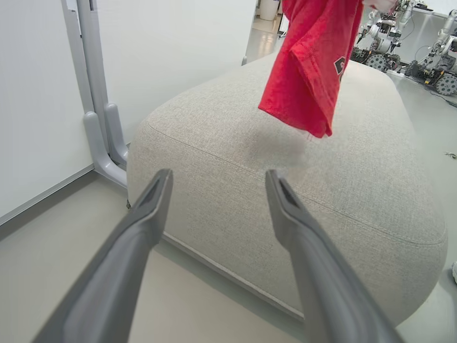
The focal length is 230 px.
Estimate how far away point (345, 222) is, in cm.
31.3
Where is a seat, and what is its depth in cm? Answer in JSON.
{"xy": [359, 191], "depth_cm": 32.8}
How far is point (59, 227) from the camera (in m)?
0.579
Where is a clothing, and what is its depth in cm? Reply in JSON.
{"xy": [312, 71], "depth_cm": 25.3}
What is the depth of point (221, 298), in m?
0.511
